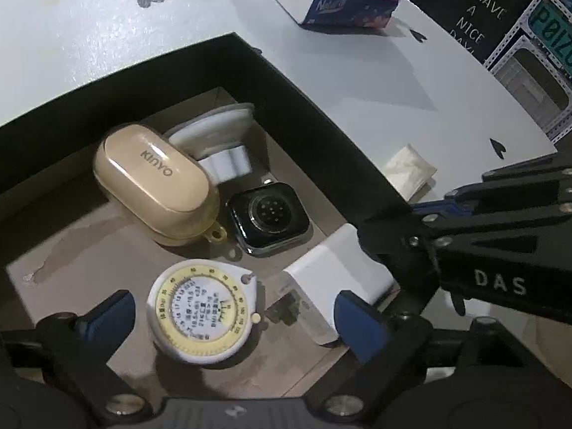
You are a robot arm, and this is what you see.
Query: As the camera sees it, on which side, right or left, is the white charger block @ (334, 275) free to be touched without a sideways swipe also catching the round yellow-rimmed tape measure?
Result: right
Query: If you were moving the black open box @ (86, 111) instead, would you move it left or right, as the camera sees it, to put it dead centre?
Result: right
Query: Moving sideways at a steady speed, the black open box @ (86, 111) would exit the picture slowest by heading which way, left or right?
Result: right
